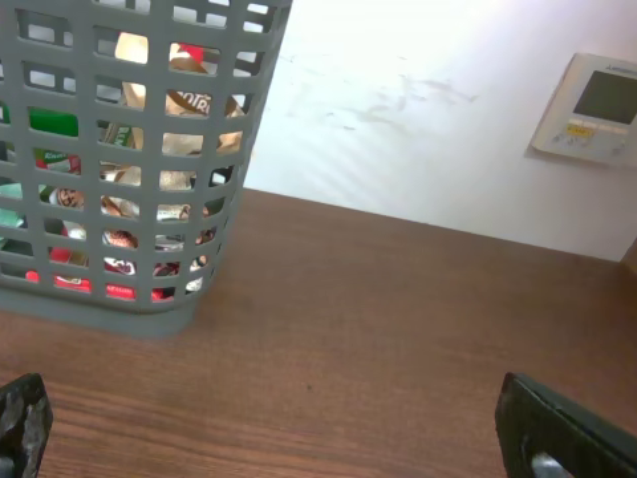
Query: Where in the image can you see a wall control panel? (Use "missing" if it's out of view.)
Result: [612, 112]
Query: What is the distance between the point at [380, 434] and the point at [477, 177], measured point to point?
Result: about 17.0 inches
